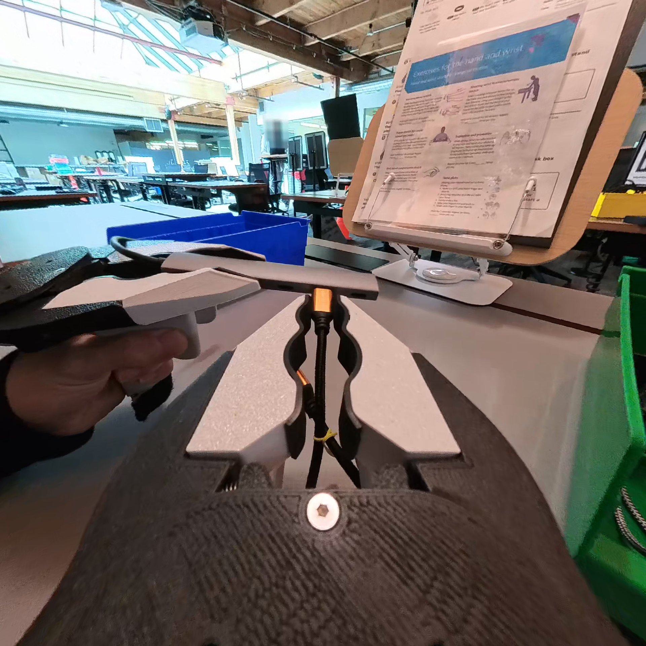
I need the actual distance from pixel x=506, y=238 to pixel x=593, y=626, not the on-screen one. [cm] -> ~38.6 centimetres
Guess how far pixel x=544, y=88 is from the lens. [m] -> ~0.343 metres
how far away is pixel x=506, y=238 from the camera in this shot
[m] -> ~0.340 metres
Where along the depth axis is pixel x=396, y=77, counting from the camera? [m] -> ~0.461 metres
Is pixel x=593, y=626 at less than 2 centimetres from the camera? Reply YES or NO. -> NO
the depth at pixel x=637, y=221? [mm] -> ~1093 millimetres
